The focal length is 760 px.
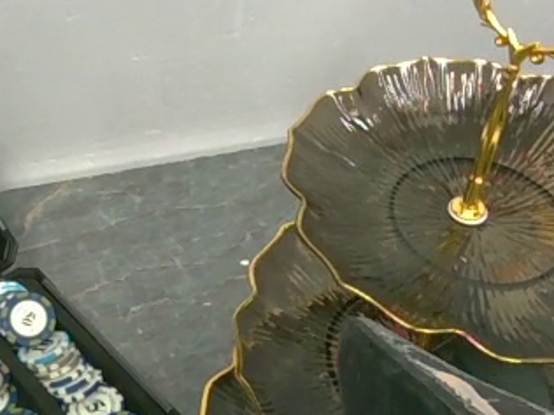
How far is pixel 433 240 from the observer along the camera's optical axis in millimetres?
341

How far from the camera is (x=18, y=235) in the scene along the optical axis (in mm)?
665

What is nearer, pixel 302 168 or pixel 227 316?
pixel 302 168

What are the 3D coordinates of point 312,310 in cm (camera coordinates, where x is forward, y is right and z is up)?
(43.2, 1.8, -5.8)

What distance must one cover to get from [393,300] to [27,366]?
0.999 ft

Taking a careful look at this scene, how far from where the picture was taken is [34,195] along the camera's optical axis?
2.321 ft

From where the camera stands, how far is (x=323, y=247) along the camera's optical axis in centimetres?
30.9

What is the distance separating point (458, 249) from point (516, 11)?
51.3 cm

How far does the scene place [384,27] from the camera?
756mm

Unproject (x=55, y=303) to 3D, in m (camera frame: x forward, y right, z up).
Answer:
(0.542, -0.164, -0.071)

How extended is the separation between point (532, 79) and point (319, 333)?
0.164m

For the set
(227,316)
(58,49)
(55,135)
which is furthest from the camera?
(55,135)

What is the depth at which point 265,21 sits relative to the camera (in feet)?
2.346

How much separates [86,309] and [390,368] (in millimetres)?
513

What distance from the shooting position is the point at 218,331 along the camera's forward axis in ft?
1.947

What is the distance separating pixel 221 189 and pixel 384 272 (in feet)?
1.372

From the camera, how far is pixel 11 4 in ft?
2.068

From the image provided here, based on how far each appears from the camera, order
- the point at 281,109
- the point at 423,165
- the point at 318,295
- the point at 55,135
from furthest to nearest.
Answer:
the point at 281,109 > the point at 55,135 > the point at 318,295 > the point at 423,165

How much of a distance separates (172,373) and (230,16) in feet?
1.084

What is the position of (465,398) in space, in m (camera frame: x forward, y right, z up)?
(0.105, 0.024, -0.025)

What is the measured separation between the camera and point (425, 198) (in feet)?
1.166

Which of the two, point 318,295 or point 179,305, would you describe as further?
point 179,305

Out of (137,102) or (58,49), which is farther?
(137,102)
